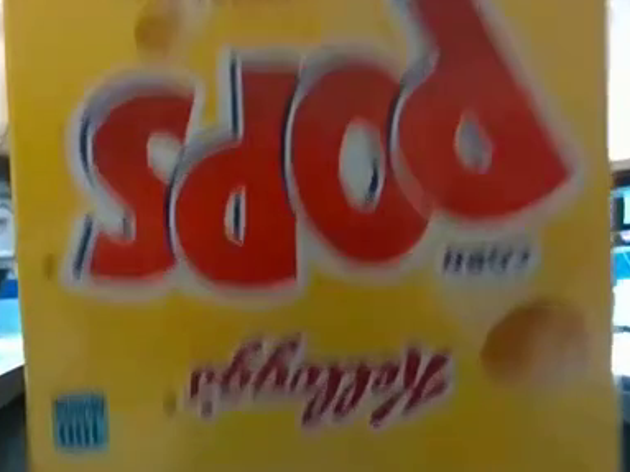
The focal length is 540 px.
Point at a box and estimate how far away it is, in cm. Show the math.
Pixel: (313, 178)
Edge pixels: (18, 265), (608, 254)
Size in pixels = √((608 - 18)² + (265 - 254)²) = 590 px
Real size ≈ 7.4 cm
Depth = focal length × real size / size in pixels = 540 × 7.4 / 590 = 6.8 cm
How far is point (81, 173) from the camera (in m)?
0.07
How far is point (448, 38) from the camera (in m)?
0.07
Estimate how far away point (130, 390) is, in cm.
6.8
